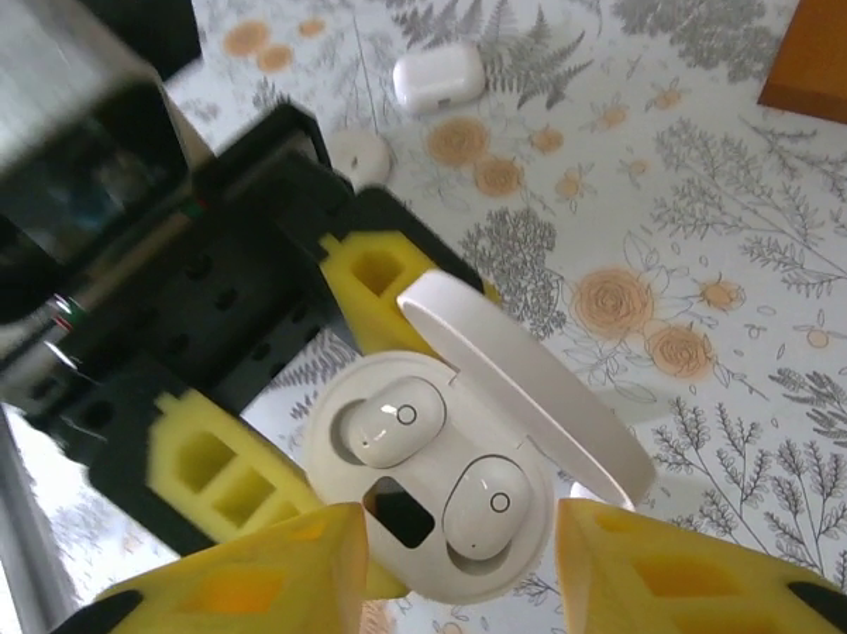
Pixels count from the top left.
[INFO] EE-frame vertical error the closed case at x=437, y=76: 0.063 m up
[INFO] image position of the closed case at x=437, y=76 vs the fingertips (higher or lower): higher
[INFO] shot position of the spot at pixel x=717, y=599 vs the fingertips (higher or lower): lower
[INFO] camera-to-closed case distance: 0.352 m
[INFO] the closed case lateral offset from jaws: 0.010 m left
